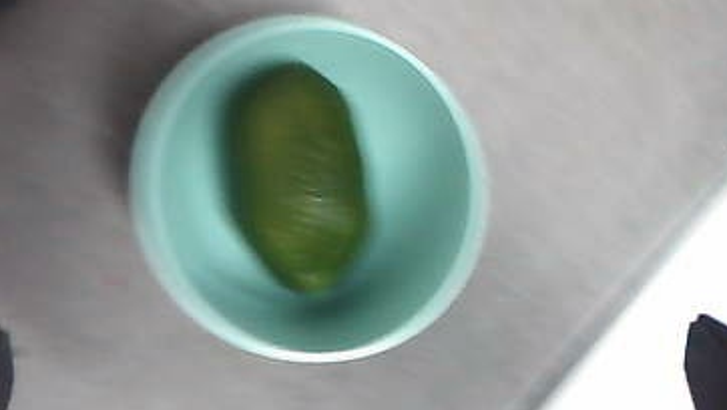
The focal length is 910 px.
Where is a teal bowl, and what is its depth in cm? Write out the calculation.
Location: (424, 165)
Edges: (309, 17), (309, 360)
Span in the image = 360 - 17 = 343 px
Physical span: about 12.2 cm
Distance = focal length * physical span / span in the image = 910 * 12.2 / 343 = 32.4 cm
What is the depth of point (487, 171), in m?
0.390
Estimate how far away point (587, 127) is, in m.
0.402
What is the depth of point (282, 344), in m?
0.309
